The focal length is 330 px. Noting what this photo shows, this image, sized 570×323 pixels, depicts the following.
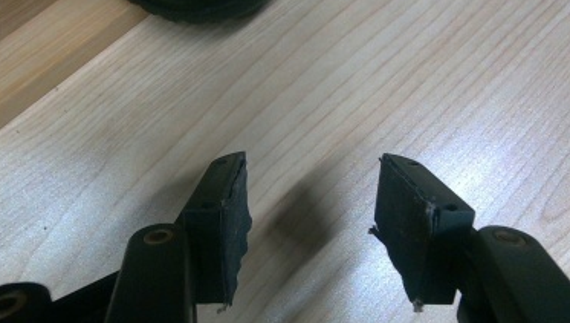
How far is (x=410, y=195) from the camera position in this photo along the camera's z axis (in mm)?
79

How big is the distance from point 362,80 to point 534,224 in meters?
0.090

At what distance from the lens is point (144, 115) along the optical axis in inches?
5.15

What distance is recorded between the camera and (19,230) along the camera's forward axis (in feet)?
0.395

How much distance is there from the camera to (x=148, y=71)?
134 mm

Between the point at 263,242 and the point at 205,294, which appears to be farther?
the point at 263,242

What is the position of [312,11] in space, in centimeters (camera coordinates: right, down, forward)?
(1.2, -6.4, 14.3)

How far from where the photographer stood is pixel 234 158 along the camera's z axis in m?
0.094

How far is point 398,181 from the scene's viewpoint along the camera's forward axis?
85mm

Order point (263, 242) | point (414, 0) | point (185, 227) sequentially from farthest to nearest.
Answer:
point (414, 0) → point (263, 242) → point (185, 227)

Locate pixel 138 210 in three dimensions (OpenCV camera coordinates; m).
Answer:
(-0.055, 0.019, 0.124)

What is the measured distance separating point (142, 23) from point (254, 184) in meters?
0.081

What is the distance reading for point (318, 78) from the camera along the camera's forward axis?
138mm

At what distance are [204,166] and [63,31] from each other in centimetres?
7.3

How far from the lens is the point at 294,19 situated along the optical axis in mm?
142

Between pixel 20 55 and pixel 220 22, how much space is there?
0.076 m

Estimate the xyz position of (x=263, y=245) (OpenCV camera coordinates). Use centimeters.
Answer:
(-0.8, 3.2, 12.5)

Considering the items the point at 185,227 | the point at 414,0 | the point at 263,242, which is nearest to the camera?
the point at 185,227

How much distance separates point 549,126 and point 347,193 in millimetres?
92

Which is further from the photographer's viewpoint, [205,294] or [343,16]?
[343,16]

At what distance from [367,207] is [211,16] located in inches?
3.54

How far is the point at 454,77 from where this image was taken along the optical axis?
14.1cm

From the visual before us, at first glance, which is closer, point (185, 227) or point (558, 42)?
point (185, 227)
